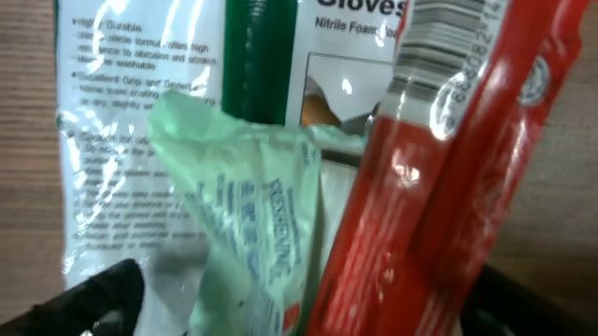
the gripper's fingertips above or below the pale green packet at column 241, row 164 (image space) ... below
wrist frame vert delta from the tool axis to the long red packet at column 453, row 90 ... up: 61 mm
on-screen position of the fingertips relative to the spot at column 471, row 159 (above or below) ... below
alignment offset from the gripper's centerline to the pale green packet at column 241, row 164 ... left: 12 mm, up: 43 mm
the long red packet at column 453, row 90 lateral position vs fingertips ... right: 29 mm
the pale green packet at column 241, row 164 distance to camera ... 67 mm
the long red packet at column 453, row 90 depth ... 54 mm
